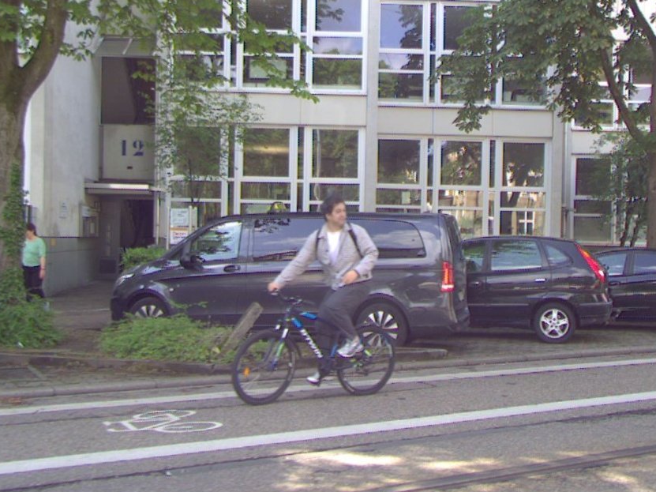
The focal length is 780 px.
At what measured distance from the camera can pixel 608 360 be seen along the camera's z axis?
389 inches

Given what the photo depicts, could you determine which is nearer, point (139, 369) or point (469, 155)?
point (139, 369)

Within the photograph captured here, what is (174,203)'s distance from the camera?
800 inches

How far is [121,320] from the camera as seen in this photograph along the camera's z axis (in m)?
9.72

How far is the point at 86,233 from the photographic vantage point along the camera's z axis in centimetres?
2019

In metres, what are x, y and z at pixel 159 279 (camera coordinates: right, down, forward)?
(-2.43, 0.46, 11.11)

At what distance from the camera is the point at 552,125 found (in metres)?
22.3

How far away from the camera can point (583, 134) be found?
26278mm

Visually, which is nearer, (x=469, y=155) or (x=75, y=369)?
(x=75, y=369)

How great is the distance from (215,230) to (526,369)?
532 centimetres

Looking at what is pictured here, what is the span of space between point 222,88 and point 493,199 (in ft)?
27.1

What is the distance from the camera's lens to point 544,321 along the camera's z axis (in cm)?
1181

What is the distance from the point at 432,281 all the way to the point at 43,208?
993 centimetres

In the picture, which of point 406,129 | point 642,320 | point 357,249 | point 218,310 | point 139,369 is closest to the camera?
point 357,249

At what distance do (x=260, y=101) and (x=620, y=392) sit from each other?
1424cm

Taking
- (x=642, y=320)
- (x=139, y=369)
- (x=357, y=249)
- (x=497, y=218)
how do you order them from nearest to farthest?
1. (x=357, y=249)
2. (x=139, y=369)
3. (x=642, y=320)
4. (x=497, y=218)

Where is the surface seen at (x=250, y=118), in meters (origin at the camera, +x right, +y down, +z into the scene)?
(-2.04, -3.22, 20.32)

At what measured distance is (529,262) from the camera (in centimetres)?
1194

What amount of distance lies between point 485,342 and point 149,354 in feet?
15.7

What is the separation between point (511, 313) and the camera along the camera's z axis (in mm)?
11974

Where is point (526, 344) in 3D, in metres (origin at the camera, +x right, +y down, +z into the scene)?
(2.72, 1.29, 10.70)

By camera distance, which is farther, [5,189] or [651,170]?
[651,170]

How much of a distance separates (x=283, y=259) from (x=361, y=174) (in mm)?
10140
